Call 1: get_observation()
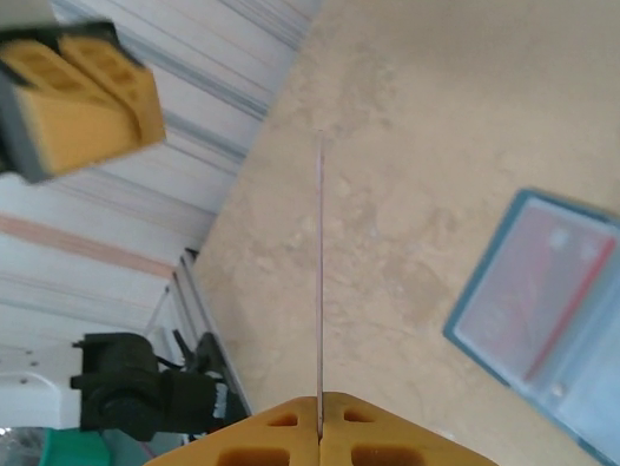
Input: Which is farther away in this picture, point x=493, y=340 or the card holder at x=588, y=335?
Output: Point x=493, y=340
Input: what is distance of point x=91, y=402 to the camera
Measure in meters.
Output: 0.396 m
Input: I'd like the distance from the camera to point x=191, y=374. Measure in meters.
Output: 0.480 m
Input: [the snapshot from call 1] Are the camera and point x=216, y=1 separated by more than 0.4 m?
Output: Yes
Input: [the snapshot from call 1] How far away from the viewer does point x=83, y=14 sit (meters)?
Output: 0.584 m
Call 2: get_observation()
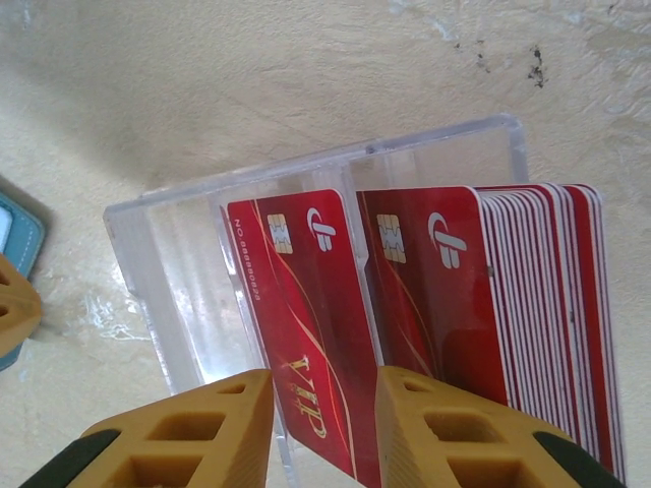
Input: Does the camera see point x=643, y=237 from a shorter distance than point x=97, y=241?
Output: Yes
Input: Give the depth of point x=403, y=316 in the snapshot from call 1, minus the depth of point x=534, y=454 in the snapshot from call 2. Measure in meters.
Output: 0.274 m
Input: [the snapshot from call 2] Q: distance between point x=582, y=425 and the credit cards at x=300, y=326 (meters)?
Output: 0.068 m
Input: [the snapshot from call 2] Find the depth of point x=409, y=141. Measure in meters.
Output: 0.136 m
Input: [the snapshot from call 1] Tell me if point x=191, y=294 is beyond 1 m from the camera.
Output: No
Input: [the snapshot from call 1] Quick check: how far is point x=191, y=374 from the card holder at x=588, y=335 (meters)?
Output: 0.379 m
